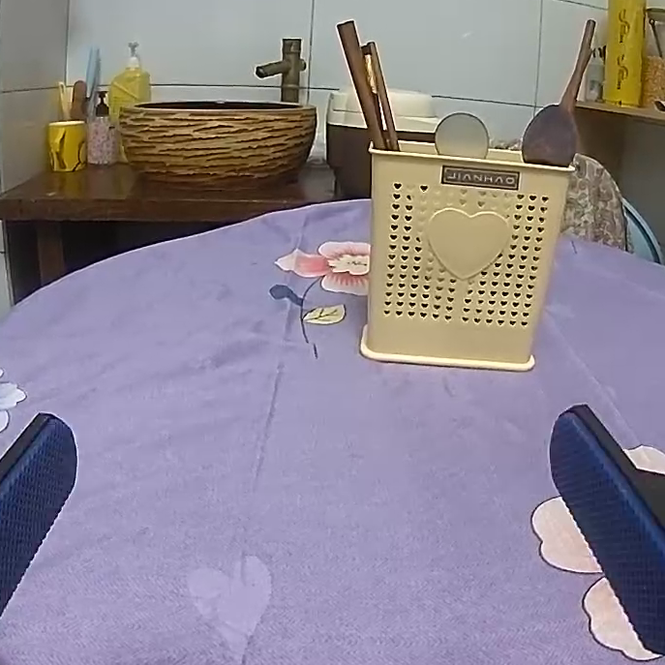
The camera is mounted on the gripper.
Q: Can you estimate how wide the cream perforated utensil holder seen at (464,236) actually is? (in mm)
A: roughly 130 mm
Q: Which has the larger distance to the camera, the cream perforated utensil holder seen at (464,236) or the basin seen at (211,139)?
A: the basin
